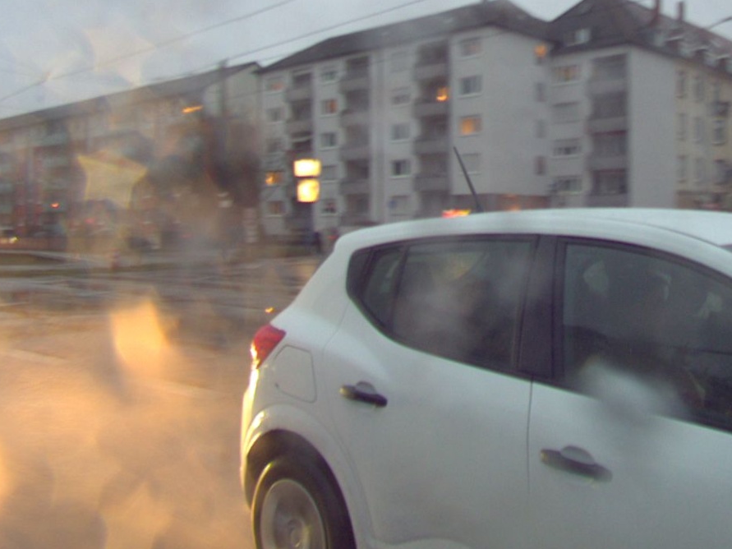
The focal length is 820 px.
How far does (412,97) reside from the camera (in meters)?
60.0

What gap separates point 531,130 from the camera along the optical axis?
189 ft

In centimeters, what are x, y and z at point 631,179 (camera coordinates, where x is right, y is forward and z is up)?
(1837, 5430, 628)

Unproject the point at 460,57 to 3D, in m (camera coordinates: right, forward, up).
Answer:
(6.73, 56.58, 14.89)

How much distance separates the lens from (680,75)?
59.5 metres

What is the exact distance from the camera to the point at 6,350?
10.9 meters

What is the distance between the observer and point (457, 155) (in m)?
57.0

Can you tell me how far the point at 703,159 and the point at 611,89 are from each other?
12905 mm

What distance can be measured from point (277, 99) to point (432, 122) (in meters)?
17.5

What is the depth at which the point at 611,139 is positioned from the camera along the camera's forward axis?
5635cm

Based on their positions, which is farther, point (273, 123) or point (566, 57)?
point (273, 123)

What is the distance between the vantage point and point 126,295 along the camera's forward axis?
29165 mm

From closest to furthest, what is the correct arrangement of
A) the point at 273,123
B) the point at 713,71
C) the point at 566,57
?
the point at 566,57, the point at 713,71, the point at 273,123

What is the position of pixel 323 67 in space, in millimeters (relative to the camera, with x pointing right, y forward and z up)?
(-3334, 67492, 16514)

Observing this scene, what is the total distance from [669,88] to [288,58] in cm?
3411

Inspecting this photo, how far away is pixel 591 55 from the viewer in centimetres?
5614

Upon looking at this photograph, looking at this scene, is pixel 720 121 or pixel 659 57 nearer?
pixel 659 57

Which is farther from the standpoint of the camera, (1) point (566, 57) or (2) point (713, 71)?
(2) point (713, 71)

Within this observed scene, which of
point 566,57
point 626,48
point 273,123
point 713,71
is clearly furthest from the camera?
point 273,123

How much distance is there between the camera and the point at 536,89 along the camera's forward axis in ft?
190

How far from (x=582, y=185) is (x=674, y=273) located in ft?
186

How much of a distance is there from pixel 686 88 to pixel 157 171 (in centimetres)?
4455

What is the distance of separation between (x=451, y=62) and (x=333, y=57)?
41.7 feet
